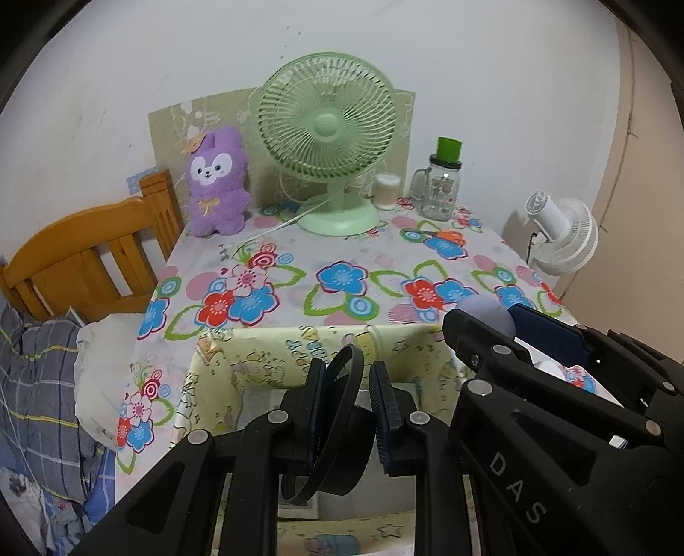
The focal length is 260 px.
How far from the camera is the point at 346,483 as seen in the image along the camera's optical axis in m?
0.085

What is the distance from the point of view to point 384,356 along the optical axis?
0.695ft

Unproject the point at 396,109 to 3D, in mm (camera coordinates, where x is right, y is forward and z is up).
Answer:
(76, 303, 274)

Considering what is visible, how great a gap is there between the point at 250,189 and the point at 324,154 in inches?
10.64

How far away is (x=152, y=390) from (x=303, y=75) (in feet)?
1.450

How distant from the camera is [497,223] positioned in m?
0.767

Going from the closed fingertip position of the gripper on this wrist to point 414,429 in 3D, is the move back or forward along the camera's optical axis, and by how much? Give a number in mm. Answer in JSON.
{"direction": "back", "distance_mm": 59}

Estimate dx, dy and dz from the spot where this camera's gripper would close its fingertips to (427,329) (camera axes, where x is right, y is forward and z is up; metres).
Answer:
(0.065, 0.068, 0.011)

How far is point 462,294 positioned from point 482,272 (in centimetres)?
8.6

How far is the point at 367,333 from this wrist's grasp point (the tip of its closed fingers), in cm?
6.9

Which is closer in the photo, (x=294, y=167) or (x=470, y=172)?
(x=294, y=167)

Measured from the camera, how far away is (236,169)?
1.390 feet

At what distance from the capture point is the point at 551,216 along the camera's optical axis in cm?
56.8

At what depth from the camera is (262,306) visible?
1.117 feet

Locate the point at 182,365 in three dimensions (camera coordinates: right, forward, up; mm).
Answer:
(-195, 266, -80)

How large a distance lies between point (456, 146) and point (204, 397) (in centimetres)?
56.9

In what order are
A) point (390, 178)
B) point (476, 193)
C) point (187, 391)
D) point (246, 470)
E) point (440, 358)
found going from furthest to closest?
point (476, 193) → point (390, 178) → point (440, 358) → point (187, 391) → point (246, 470)

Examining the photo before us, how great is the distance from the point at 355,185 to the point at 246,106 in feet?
1.038

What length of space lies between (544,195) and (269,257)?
76.9cm

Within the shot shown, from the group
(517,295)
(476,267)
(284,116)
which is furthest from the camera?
(476,267)

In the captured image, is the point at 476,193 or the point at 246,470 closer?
the point at 246,470

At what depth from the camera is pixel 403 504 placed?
0.170 meters

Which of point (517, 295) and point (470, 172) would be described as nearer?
point (517, 295)

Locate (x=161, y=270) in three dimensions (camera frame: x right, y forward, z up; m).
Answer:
(-0.490, 0.579, 0.078)

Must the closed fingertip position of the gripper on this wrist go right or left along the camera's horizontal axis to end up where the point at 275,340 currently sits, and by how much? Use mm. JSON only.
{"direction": "left", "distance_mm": 52}

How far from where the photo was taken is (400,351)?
0.210 m

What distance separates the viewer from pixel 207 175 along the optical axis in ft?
1.326
